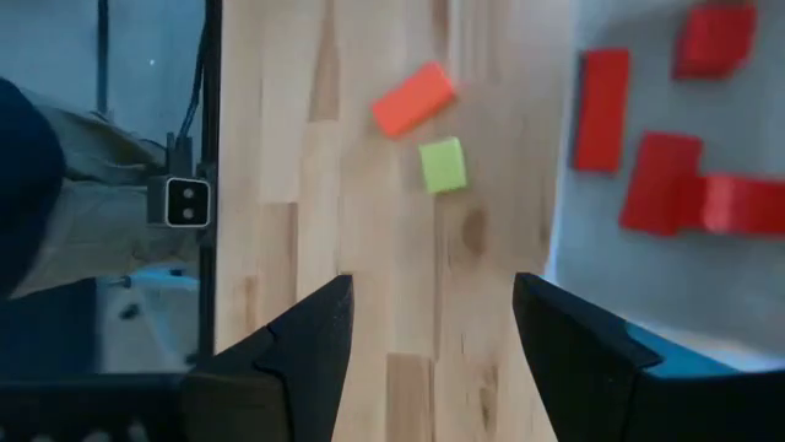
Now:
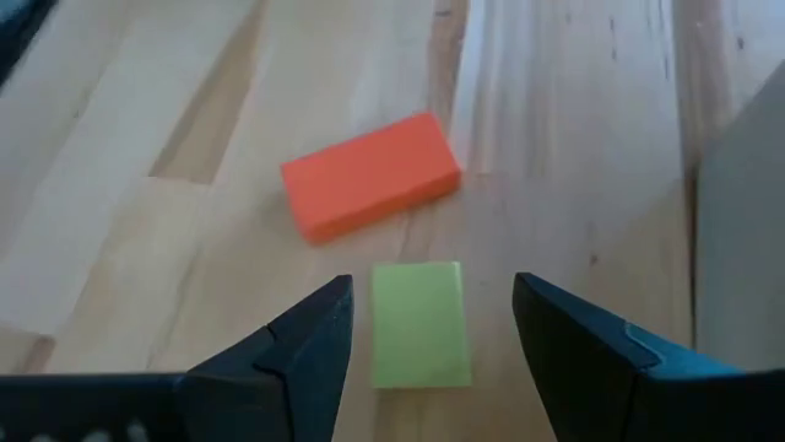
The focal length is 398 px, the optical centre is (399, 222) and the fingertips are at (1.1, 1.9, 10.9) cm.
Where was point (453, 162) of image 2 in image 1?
[449, 88]
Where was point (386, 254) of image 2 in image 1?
[426, 138]
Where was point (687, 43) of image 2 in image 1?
out of view
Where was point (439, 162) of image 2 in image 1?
[443, 90]
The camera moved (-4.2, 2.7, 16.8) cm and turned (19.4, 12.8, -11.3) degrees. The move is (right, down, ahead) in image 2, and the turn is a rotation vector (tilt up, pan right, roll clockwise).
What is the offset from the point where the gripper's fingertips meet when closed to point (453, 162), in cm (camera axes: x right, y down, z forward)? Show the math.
Same point in image 1: (449, 88)
Lens distortion: small
With the camera's turn undone = (449, 88) rotated by (-19.4, -12.8, 11.3) degrees = (370, 231)
Disparity in x = 370 - 453 = -83 px
Pixels from centre = 370 - 399 = -29 px
Depth = (focal length * move right - pixels from centre * move ahead) / disparity = (398 * (-4.2) - (-29) * 16.8) / (-83) = (-1671.6 - (-487.2)) / (-83) = -1184.4 / (-83) = 14.3 cm
Right of the camera = (x - centre x) * depth / focal length = (453 - 399) * 14.3 / 398 = 1.9 cm
Down from the camera = (y - centre y) * depth / focal length = (162 - 222) * 14.3 / 398 = -2.2 cm
Offset = (right, down, depth) - fingertips = (1.9, -2.2, 14.3) - (1.1, 1.9, 10.9) = (0.8, -4.1, 3.4) cm
Between the fingers? no
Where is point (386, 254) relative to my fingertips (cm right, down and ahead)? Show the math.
Same point in image 1: (426, 138)
Lens distortion: small
With the camera's turn undone = (426, 138) rotated by (-19.4, -12.8, 11.3) degrees = (339, 272)
Disparity in x = 339 - 386 = -47 px
Pixels from centre = 339 - 399 = -60 px
Depth = (focal length * move right - pixels from centre * move ahead) / disparity = (398 * (-4.2) - (-60) * 16.8) / (-47) = (-1671.6 - (-1008)) / (-47) = -663.6 / (-47) = 14.1 cm
Right of the camera = (x - centre x) * depth / focal length = (386 - 399) * 14.1 / 398 = -0.5 cm
Down from the camera = (y - centre y) * depth / focal length = (254 - 222) * 14.1 / 398 = 1.1 cm
Offset = (right, down, depth) - fingertips = (-0.5, 1.1, 14.1) - (1.1, 1.9, 10.9) = (-1.6, -0.8, 3.2) cm
Between the fingers? no
